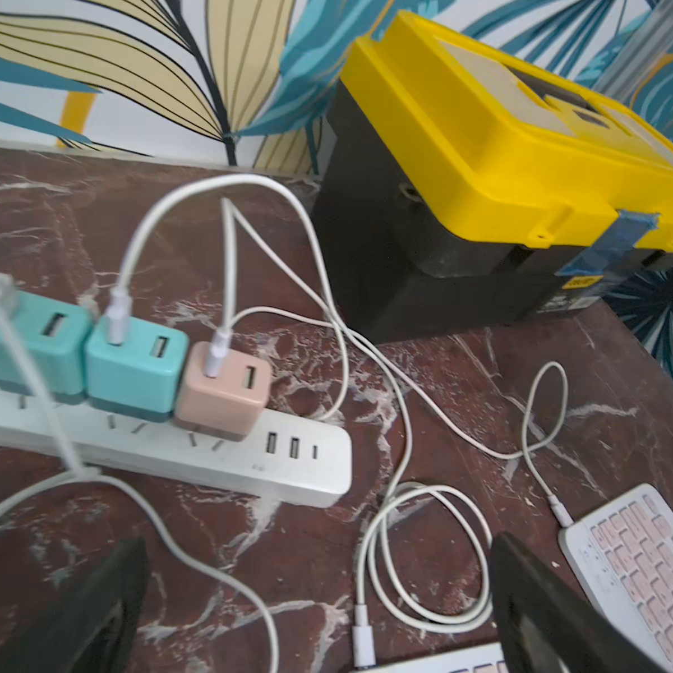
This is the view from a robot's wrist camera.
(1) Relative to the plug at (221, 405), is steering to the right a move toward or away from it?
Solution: away from
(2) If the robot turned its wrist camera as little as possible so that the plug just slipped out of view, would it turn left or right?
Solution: right
